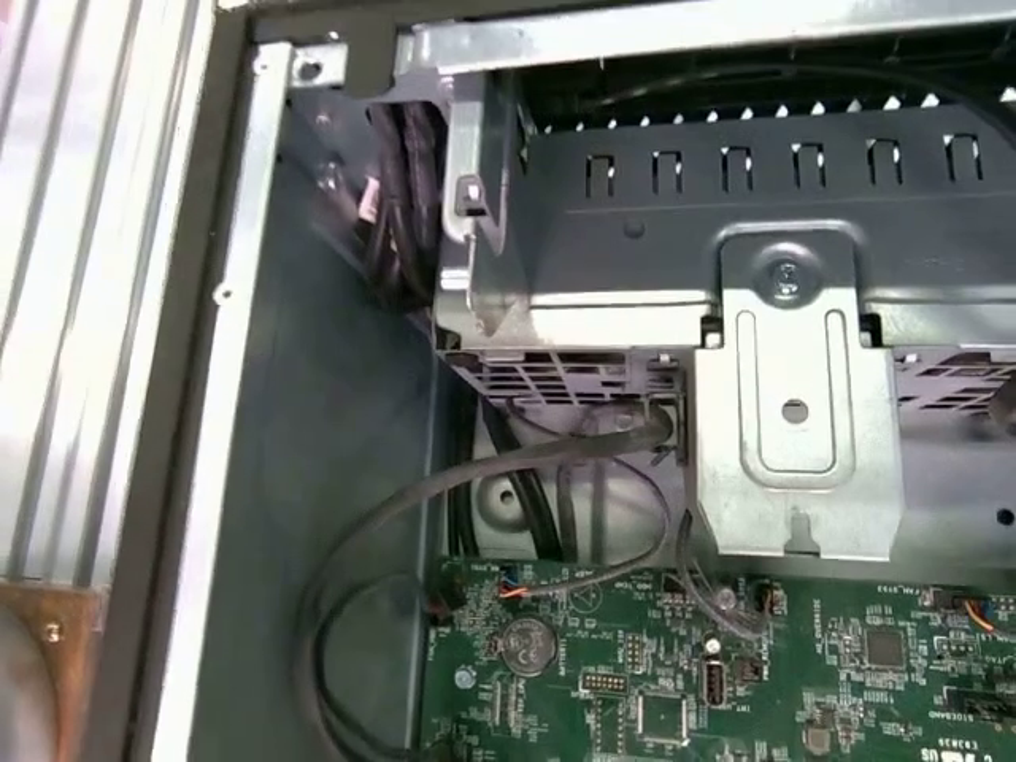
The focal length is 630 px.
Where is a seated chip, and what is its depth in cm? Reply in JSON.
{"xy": [883, 643], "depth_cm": 21.5}
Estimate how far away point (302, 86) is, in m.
0.12
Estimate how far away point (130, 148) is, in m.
0.29
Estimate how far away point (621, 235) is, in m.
0.16
